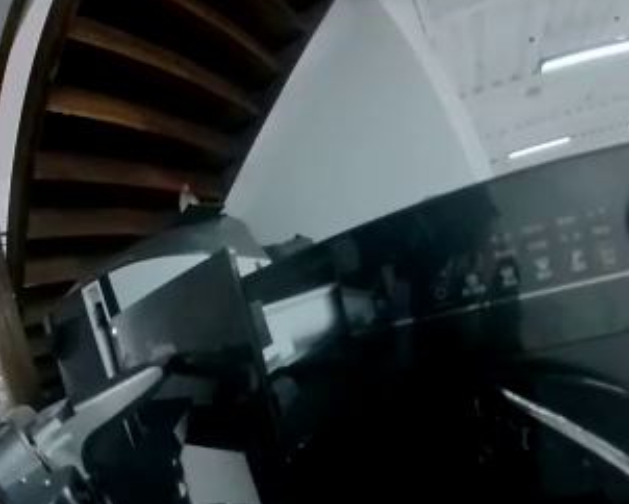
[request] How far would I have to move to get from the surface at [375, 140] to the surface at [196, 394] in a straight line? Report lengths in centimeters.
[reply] 185.8cm.
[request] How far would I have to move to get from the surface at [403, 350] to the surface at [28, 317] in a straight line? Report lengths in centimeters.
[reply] 185.0cm.
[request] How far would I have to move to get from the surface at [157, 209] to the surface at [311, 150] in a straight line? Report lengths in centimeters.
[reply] 98.6cm.
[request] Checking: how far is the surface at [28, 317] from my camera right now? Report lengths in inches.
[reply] 47.9in.
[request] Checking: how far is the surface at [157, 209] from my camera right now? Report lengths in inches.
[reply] 71.4in.
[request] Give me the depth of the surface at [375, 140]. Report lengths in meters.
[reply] 1.853m.
